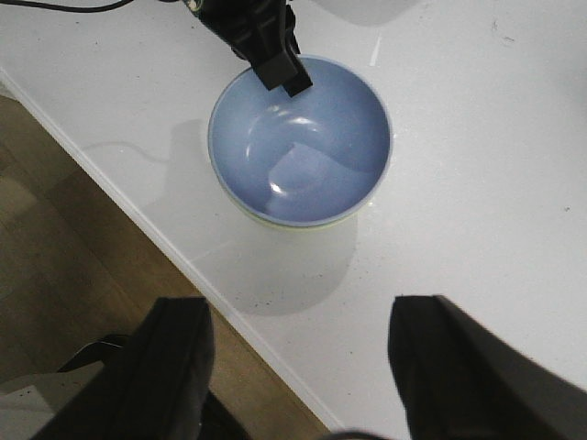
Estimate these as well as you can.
Prompt: What's the range from the camera to the surface at 291,416 (millimetres)?
Response: 1130 millimeters.

Prompt: What's the 3D distance the surface at 401,245 to the surface at 39,361 (millimetres)?
Response: 1121 millimeters.

Prompt: What's farther from the viewpoint: the surface at 268,273 or the surface at 176,333?
Response: The surface at 268,273.

Prompt: Camera-wise, the surface at 310,337 or the surface at 18,206, which is closer?
Response: The surface at 310,337.

